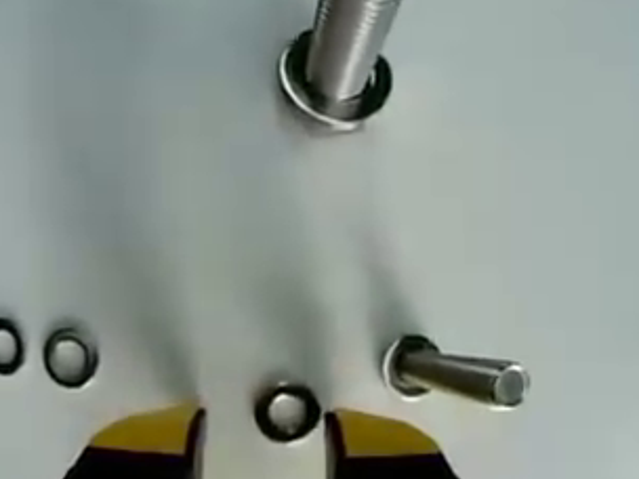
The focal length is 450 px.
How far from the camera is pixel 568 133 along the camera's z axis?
16.1 cm

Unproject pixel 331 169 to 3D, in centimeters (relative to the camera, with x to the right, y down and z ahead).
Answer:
(0.4, -2.2, 14.2)

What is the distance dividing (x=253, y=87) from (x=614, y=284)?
0.520 feet

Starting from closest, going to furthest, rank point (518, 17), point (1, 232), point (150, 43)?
point (1, 232) → point (150, 43) → point (518, 17)

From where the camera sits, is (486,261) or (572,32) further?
(572,32)

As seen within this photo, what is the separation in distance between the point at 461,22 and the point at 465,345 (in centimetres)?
12.6

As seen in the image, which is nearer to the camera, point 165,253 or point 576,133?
point 165,253

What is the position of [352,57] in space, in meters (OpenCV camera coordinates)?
(0.010, -0.046, 0.108)

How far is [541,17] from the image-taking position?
0.174 metres

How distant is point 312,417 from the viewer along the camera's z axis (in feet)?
0.413

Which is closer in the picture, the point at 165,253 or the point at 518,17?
the point at 165,253

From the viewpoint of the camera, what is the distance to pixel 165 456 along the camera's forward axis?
0.078 m

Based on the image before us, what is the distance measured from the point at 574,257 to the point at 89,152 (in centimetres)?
17.8

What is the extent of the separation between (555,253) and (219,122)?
12.8 cm

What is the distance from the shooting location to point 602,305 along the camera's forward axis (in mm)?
149

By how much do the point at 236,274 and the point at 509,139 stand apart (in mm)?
110

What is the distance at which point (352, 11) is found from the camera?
0.092 m

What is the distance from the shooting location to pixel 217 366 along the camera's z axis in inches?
4.93

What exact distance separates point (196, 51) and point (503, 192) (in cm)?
12.0

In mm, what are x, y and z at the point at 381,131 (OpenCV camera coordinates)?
(22, -36, 147)

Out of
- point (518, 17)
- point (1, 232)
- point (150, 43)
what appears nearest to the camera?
point (1, 232)

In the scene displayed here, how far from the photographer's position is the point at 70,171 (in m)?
0.130

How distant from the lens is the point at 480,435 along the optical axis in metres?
0.133
